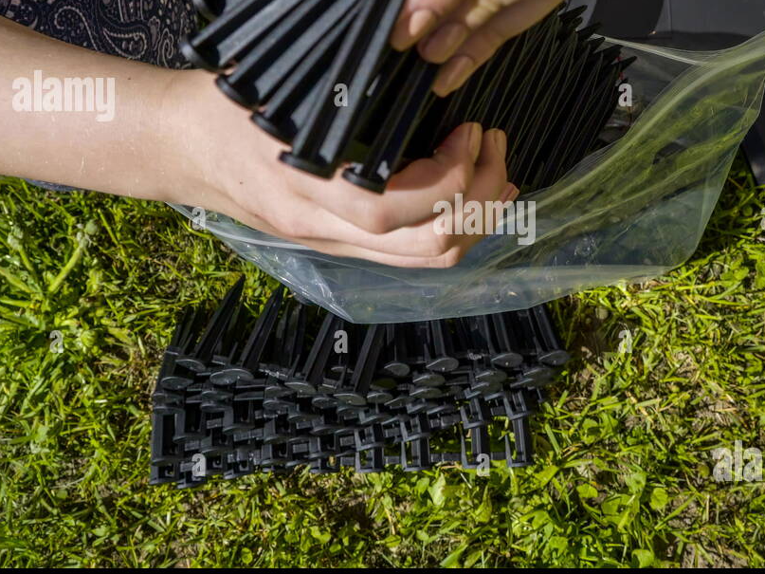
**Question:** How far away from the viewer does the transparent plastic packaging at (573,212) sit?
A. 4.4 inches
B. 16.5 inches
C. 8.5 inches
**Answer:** B

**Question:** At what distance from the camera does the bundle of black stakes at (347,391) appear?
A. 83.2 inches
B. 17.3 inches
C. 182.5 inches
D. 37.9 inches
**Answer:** B

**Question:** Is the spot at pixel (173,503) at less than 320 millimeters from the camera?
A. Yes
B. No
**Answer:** B

